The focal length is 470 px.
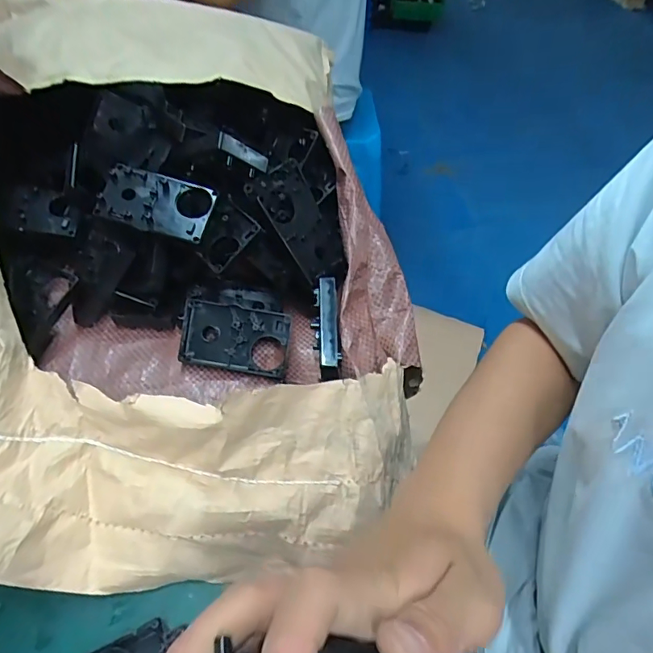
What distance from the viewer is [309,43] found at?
648 millimetres

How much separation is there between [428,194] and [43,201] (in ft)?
5.905

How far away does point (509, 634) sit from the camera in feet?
1.290

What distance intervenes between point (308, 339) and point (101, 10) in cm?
46.0

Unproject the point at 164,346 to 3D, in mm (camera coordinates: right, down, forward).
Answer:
(-163, 20, 475)

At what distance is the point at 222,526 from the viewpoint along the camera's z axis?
0.335 m

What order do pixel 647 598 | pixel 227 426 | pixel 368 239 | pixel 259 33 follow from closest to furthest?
pixel 647 598 < pixel 227 426 < pixel 368 239 < pixel 259 33

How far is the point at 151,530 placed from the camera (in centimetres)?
34.0

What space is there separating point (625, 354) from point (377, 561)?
0.182 metres

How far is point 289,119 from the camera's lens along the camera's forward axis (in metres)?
0.537

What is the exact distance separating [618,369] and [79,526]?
0.375m

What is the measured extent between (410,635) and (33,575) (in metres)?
0.279

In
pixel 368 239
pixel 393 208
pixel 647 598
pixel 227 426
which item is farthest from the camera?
pixel 393 208

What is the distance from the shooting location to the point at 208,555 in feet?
1.122

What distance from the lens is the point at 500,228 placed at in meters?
1.888

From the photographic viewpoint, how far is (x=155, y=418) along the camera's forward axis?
1.101ft

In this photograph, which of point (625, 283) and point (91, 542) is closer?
point (625, 283)

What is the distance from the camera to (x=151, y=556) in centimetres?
33.7

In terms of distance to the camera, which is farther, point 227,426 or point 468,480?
point 227,426

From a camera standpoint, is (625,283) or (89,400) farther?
(89,400)

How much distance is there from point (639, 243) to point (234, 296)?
1.162 feet

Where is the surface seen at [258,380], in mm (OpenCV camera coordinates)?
(-65, 52, 455)

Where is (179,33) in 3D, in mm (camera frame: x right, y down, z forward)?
(-171, -341, 550)
